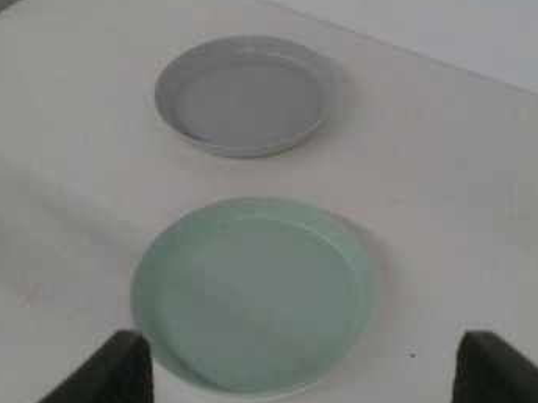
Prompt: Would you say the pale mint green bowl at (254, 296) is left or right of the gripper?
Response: left

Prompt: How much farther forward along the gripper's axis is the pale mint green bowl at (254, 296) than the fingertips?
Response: 0.381 metres

